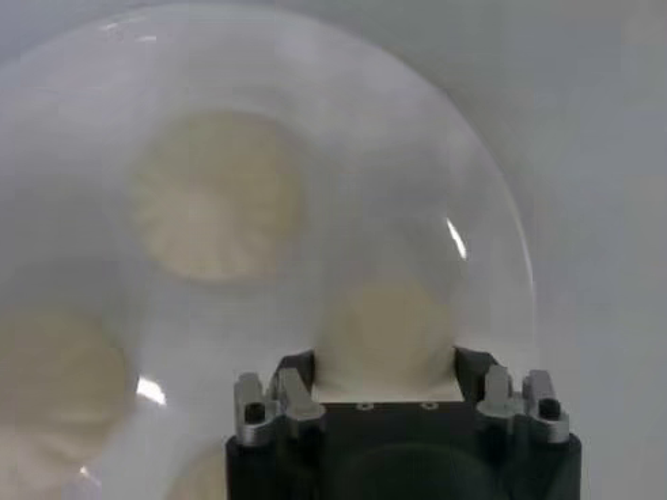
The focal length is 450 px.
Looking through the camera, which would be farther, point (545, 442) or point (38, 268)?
point (38, 268)

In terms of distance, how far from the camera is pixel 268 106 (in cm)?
22.8

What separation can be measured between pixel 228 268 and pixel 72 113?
3.89 inches

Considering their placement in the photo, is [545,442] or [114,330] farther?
[114,330]

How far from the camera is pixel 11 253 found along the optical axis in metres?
0.216

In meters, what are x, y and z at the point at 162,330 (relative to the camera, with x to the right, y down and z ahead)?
(-0.085, 0.040, 0.230)

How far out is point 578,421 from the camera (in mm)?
273

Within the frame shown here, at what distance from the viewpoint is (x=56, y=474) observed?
21.0 cm

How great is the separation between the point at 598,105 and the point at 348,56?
0.162m

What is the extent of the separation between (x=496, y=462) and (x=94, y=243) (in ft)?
0.650

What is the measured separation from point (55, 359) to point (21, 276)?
41 millimetres

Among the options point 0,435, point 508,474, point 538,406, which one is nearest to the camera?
point 508,474

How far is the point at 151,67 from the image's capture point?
0.216m

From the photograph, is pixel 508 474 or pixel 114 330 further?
pixel 114 330

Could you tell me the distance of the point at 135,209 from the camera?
0.736ft

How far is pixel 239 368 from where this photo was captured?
23.6 cm

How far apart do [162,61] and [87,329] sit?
131 millimetres

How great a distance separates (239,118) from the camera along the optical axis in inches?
8.96

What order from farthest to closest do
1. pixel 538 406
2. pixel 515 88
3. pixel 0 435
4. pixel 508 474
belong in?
pixel 515 88, pixel 0 435, pixel 538 406, pixel 508 474

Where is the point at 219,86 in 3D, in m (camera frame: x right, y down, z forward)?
(-0.055, -0.079, 0.223)

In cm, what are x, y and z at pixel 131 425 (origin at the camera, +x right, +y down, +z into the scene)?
(-10.0, 8.7, 22.9)

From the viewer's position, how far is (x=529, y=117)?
0.261 meters

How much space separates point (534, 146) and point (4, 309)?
289 millimetres
